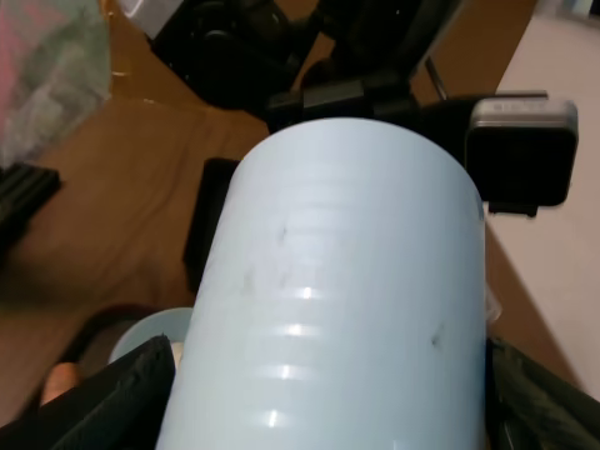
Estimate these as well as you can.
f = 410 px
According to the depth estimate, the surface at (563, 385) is 0.072 m from the camera.
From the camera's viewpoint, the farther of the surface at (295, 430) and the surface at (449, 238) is the surface at (449, 238).
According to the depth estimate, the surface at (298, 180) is 0.090 m from the camera.
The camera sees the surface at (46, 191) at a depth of 0.581 m.
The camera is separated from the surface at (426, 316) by 0.076 m.
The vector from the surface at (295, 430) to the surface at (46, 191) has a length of 0.630 m.
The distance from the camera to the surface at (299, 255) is 0.079 m.
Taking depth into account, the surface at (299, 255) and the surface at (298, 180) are 0.019 m apart.
